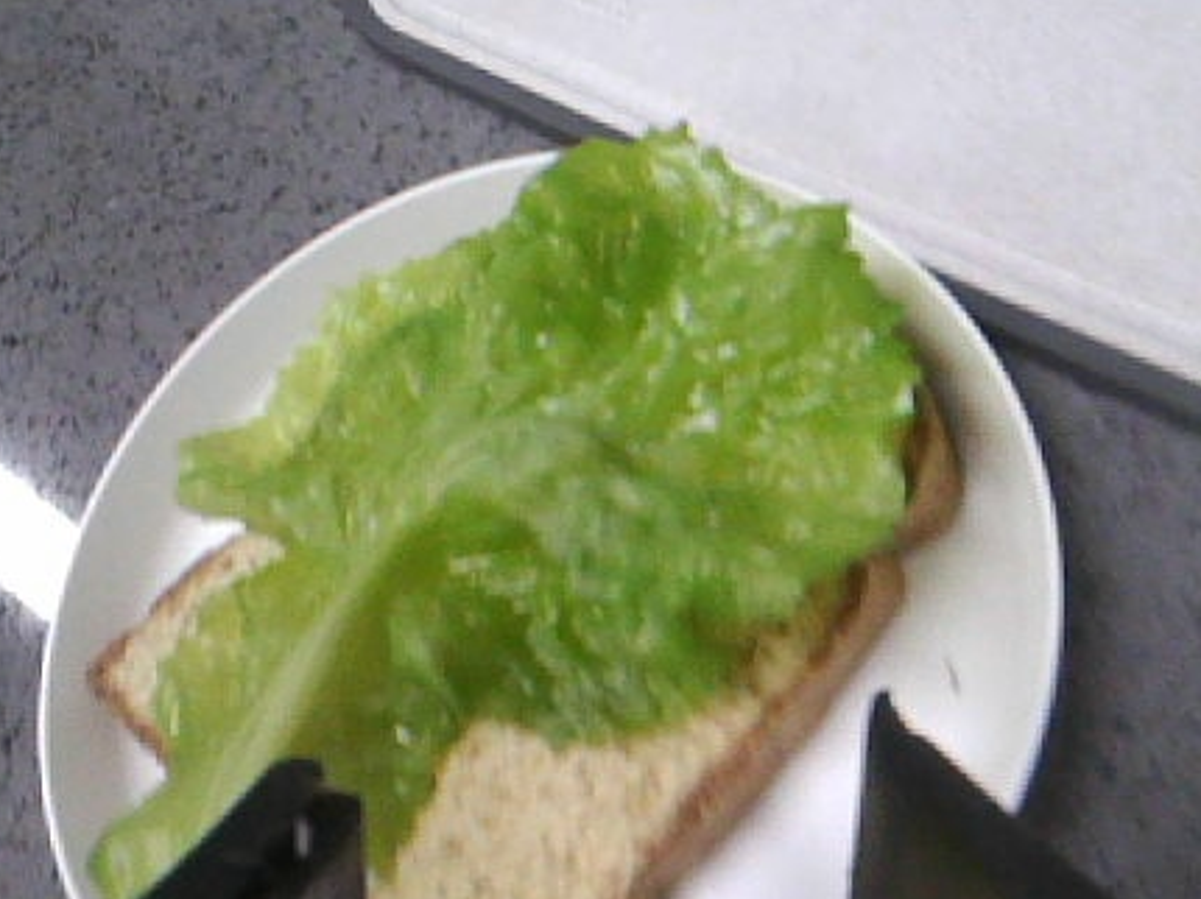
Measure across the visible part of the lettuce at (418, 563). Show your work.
True size: about 13.7 cm
Opposite edges: (163, 723), (869, 282)
Apparent size = sqrt((869 - 163)^2 + (723 - 282)^2) = 832 px
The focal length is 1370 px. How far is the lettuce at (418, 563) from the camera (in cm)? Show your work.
Distance = focal length * true size / apparent size = 1370 * 13.7 / 832 = 22.6 cm
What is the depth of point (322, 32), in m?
0.337
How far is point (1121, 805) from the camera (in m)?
0.212
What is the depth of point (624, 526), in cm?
20.5
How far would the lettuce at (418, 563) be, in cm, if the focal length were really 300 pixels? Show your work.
Distance = focal length * true size / apparent size = 300 * 13.7 / 832 = 4.9 cm
